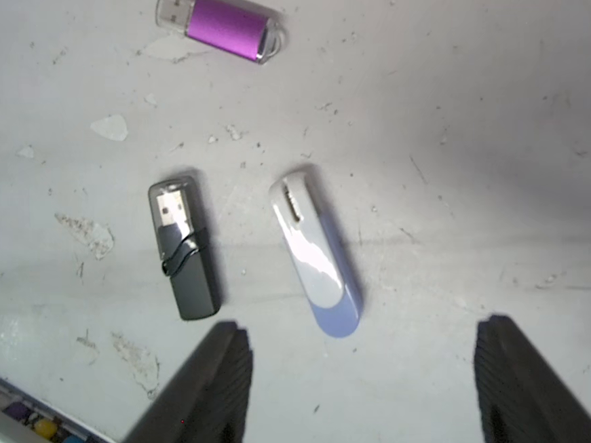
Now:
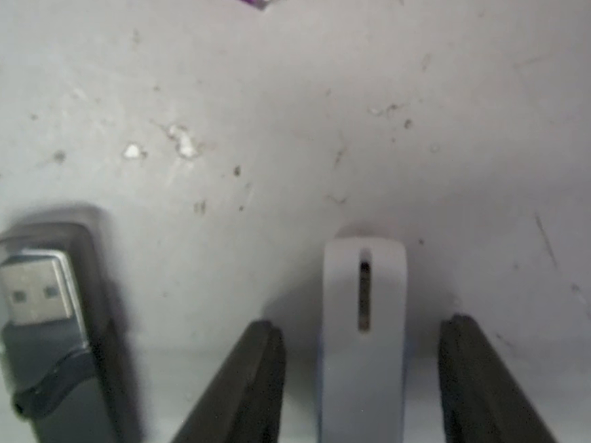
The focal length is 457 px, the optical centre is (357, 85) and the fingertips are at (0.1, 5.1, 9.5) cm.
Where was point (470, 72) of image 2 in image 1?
[362, 82]
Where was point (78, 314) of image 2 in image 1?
[189, 219]
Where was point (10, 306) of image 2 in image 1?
[161, 216]
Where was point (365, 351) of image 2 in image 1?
[302, 231]
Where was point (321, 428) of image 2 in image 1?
[301, 279]
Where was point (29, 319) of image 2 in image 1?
[169, 222]
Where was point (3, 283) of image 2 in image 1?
[158, 204]
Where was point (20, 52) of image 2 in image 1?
[165, 98]
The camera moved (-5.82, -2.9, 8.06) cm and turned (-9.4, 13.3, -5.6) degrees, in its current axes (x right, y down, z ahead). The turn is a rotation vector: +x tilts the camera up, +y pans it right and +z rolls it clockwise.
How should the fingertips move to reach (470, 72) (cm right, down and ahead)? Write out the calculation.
Match in image 1: (362, 82)
Lens distortion: small
With the camera's turn undone = (362, 82) rotated by (9.4, -13.3, 5.6) degrees = (258, 0)
Disparity in x = 258 − 470 = -212 px
Pixels from centre = 258 − 357 = -99 px
Depth = (focal length × move right − pixels from centre × move ahead) ÷ disparity = (457 × (-5.82) − (-99) × 8.06) ÷ (-212) = (-2659.74 − (-797.94)) ÷ (-212) = -1861.8 ÷ (-212) = 8.8 cm
Right of the camera = (x − centre x) × depth ÷ focal length = (470 − 357) × 8.8 ÷ 457 = 2.2 cm
Down from the camera = (y − centre y) × depth ÷ focal length = (72 − 85) × 8.8 ÷ 457 = -0.3 cm
From the fingertips = (right, down, depth) − fingertips = (2.2, -0.3, 8.8) − (0.1, 5.1, 9.5) = (2.1, -5.4, -0.7) cm
Between the fingers? no
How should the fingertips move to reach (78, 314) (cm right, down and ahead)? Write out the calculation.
Match in image 1: (189, 219)
Lens distortion: small
With the camera's turn undone = (189, 219) rotated by (9.4, -13.3, 5.6) degrees = (53, 128)
Disparity in y = 128 − 314 = -186 px
Pixels from centre = 128 − 85 = 43 px
Depth = (focal length × move down − pixels from centre × move ahead) ÷ disparity = (457 × (-2.9) − 43 × 8.06) ÷ (-186) = (-1325.3 − 346.58) ÷ (-186) = -1671.88 ÷ (-186) = 9.0 cm
Right of the camera ≈ -5.5 cm
Down from the camera ≈ 4.2 cm
From the fingertips = (right, down, depth) − fingertips = (-5.5, 4.2, 9.0) − (0.1, 5.1, 9.5) = (-5.6, -0.9, -0.5) cm
Between the fingers? no
